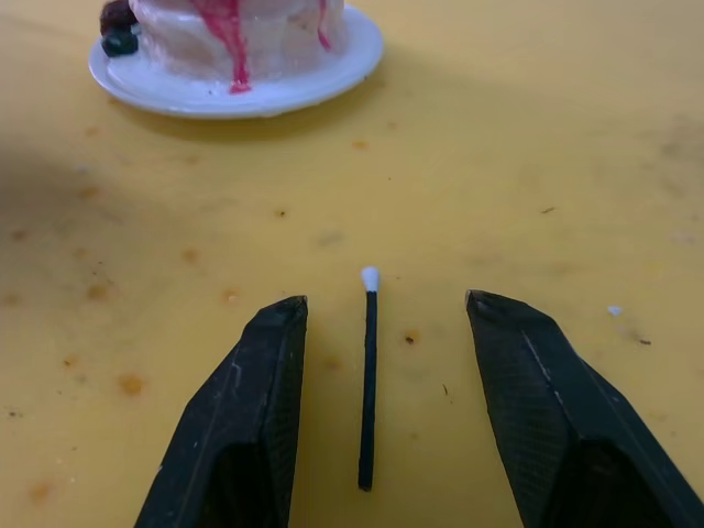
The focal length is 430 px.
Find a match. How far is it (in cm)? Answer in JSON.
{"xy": [367, 381], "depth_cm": 9.9}
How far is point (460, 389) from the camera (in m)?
0.098
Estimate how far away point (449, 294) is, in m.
0.115
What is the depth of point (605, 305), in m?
0.114
